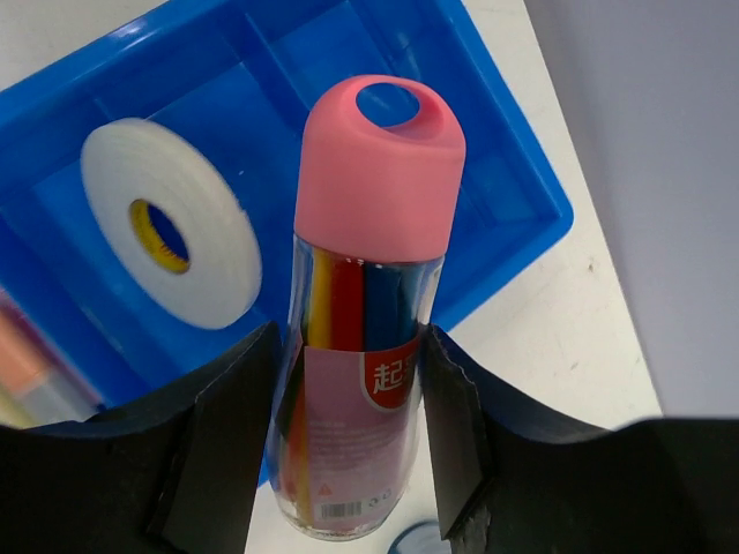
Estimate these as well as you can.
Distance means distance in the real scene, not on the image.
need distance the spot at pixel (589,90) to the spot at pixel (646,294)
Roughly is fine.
16 cm
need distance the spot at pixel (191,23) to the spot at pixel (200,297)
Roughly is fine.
12 cm
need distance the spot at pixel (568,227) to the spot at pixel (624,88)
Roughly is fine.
12 cm
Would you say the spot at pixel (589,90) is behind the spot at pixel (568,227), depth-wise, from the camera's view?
Yes
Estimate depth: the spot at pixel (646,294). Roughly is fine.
35 cm
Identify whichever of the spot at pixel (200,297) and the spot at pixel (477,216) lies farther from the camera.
The spot at pixel (477,216)
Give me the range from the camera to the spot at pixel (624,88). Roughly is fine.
29 cm
